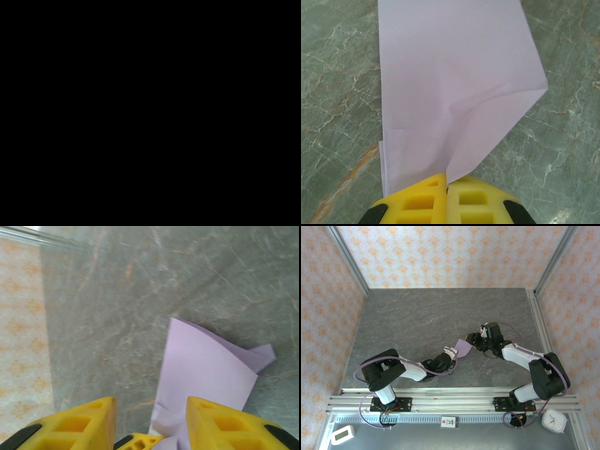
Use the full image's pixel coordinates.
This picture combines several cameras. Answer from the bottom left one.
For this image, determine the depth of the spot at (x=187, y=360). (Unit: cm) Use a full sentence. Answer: The estimated depth of the spot at (x=187, y=360) from the camera is 16.9 centimetres.
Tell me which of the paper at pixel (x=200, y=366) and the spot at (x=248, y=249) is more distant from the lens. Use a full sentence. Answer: Between the spot at (x=248, y=249) and the paper at pixel (x=200, y=366), the one that lies farther from the camera is the paper at pixel (x=200, y=366).
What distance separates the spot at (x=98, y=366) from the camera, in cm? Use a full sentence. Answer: The distance between the lens and the spot at (x=98, y=366) is 33.4 centimetres.
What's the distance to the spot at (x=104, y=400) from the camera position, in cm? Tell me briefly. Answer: The spot at (x=104, y=400) is at a depth of 8.5 centimetres.
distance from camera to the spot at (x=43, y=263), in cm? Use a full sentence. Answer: The distance from the camera to the spot at (x=43, y=263) is 63.8 centimetres.
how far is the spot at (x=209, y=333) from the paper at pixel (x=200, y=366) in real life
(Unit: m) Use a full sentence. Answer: The actual distance between the paper at pixel (x=200, y=366) and the spot at (x=209, y=333) is close to 0.030 metres.
